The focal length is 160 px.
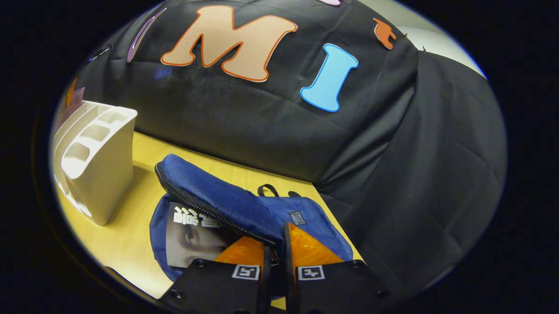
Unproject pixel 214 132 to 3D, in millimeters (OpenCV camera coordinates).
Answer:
(-231, -98, 509)

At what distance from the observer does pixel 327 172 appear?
27.10 inches

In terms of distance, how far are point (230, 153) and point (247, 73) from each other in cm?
33.6

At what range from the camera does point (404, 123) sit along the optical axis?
25.89 inches

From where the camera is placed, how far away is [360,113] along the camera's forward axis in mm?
579

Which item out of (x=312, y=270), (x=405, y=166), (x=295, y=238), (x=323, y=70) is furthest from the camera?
(x=405, y=166)

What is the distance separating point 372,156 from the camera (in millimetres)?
694

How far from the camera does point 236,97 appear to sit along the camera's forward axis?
461mm

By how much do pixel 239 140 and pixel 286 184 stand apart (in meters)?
0.271

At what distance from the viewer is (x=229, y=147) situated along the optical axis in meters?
0.549

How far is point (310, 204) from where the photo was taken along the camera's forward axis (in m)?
0.410

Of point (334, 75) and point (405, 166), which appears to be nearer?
point (334, 75)

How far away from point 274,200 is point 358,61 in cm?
68.6

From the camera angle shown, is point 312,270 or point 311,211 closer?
point 312,270

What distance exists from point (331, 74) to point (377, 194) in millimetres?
747

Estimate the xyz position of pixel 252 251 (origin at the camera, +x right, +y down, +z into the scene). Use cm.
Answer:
(-2.0, 7.5, 8.8)

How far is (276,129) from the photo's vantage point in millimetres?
547
